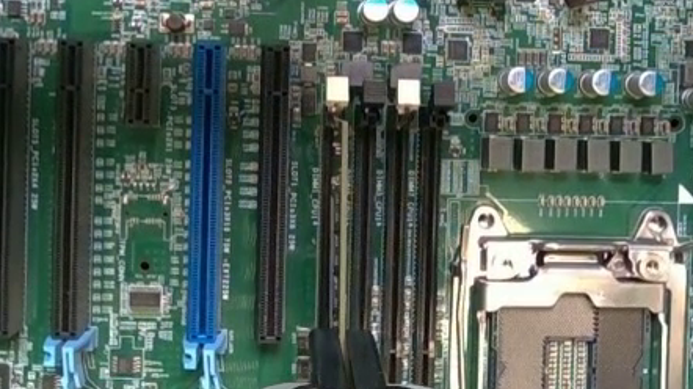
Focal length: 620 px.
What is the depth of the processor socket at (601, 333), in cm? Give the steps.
Real size ≈ 7.4 cm
Edges: (460, 329), (686, 336)
Size in pixels = √((686 − 460)² + (336 − 329)²) = 226 px
Depth = focal length × real size / size in pixels = 620 × 7.4 / 226 = 20.3 cm
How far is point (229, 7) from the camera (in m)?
0.195
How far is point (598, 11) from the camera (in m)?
0.198
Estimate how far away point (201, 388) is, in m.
0.193
